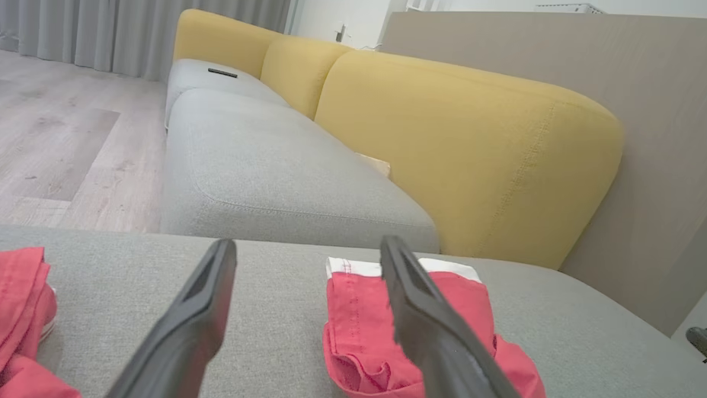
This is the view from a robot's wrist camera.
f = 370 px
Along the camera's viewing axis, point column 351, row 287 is 1ft out.
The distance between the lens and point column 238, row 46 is 9ft.
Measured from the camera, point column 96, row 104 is 7ft away.
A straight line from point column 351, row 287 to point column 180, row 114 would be 4ft long.
